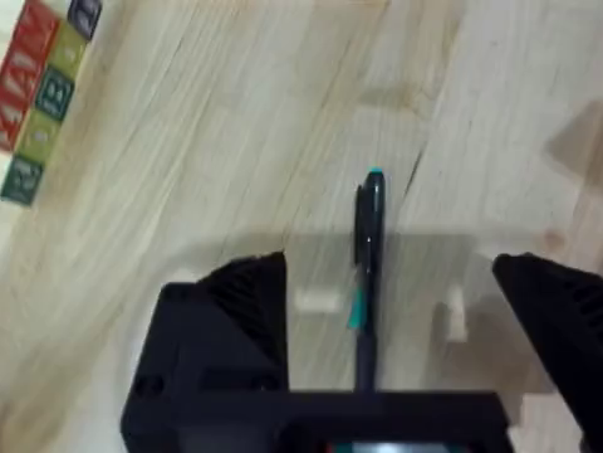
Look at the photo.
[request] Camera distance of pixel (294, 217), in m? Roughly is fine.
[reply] 0.28 m.
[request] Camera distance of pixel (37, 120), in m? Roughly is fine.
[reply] 0.28 m.
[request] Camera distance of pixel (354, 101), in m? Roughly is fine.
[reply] 0.28 m.
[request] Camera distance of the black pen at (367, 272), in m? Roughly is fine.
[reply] 0.26 m.
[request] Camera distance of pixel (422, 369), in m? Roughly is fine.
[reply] 0.25 m.
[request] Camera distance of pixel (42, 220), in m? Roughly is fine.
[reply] 0.29 m.
